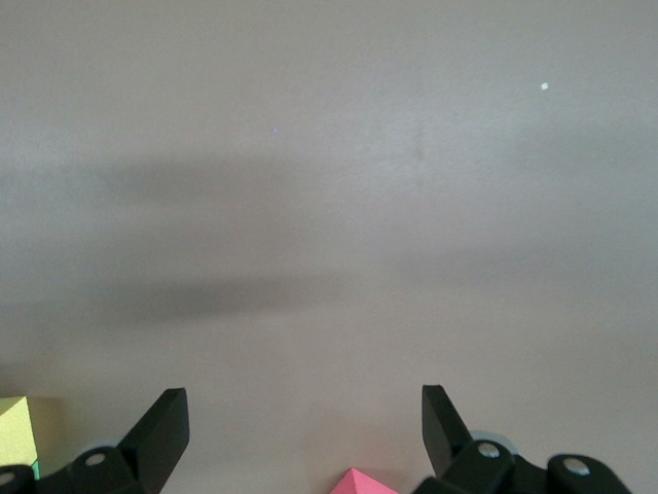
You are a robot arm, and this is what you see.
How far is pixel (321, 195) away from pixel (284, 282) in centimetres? 7.9 cm
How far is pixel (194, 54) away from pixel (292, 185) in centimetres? 11.9 cm
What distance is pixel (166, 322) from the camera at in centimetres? 33.1 cm
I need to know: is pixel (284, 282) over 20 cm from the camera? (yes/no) yes
